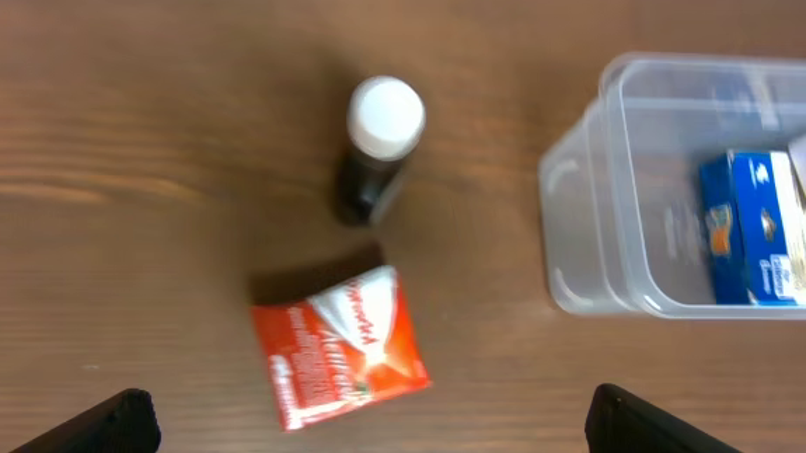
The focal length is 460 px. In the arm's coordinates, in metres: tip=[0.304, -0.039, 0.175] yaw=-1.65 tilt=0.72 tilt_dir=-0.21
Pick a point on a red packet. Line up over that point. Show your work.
Red packet: at (339, 345)
Spot straight below the gripper: (326, 386)
Offset right in the picture ≈ 0.007 m
Offset up in the picture ≈ 0.021 m
Picture right, in the arm's axes = (cos(yaw), sin(yaw)) = (cos(-1.65), sin(-1.65)) = (-0.079, -0.997)
Picture up, in the arm's axes = (-sin(yaw), cos(yaw)) = (0.997, -0.079)
Move = offset right × picture right + offset up × picture up = 0.007 × (-0.079, -0.997) + 0.021 × (0.997, -0.079) = (0.020, -0.009) m
New position = tip + move = (0.304, -0.039) + (0.020, -0.009) = (0.324, -0.048) m
Length of the move = √(0.020² + (-0.009)²) = 0.022 m
Lined up already (within 0.02 m)? 0.022 ≥ 0.02, so no
